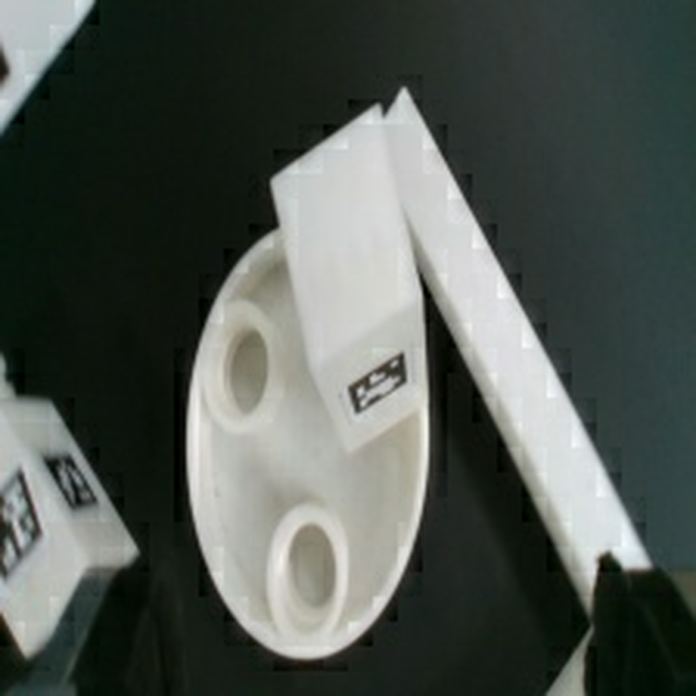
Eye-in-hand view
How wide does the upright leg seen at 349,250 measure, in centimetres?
3.6 centimetres
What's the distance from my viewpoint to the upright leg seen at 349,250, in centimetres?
Roughly 14.2 centimetres.
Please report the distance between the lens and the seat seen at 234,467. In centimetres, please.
It's roughly 22.3 centimetres from the lens.
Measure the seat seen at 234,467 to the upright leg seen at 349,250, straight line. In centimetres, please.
About 10.7 centimetres.
